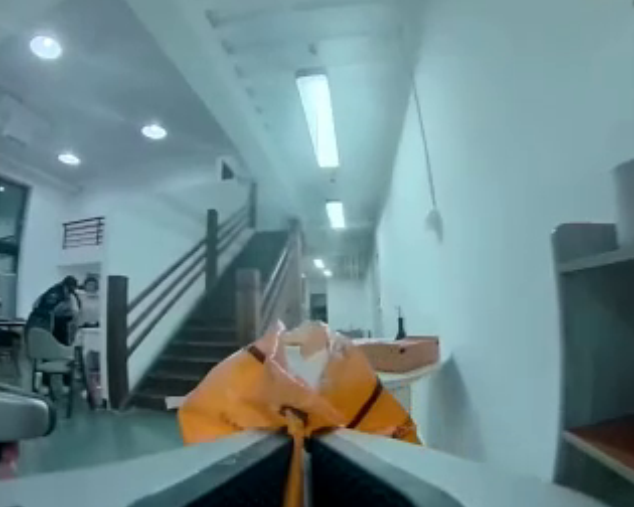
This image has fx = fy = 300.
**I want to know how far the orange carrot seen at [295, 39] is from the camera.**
Not in view

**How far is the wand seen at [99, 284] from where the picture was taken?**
Not visible

**Say which is more distant from the camera: the spot at [133, 383] or the spot at [314, 381].**
The spot at [133, 383]

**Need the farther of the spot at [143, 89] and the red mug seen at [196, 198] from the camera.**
No red mug in this image

**Does the photo show a wrapper? Answer yes or no.**
Yes

